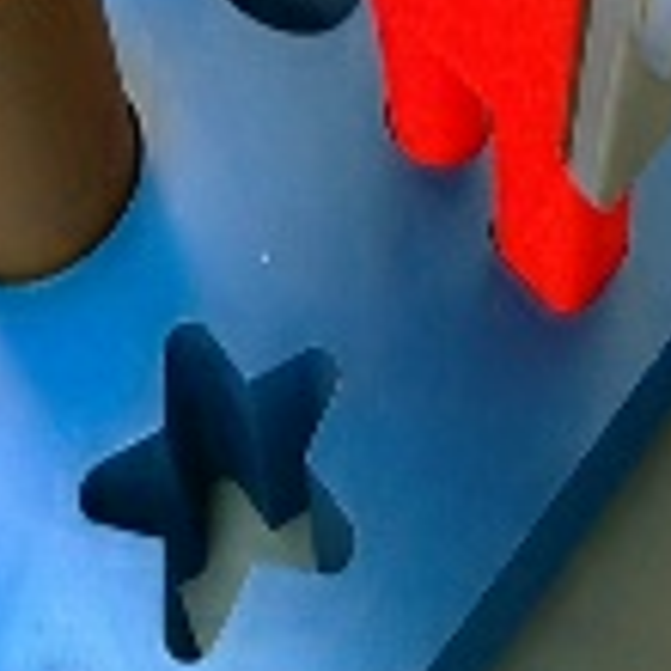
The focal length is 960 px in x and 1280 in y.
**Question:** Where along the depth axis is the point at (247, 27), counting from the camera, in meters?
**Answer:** It's roughly 0.206m from the lens.

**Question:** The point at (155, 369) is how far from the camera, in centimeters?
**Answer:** I'd estimate 17.3cm.

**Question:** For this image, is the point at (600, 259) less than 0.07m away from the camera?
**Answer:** no

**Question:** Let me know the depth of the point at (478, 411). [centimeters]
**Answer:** It's 16.3cm away.

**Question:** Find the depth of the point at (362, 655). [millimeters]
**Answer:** Around 148mm.

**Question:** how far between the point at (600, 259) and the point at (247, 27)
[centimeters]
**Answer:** It's about 8.8cm.

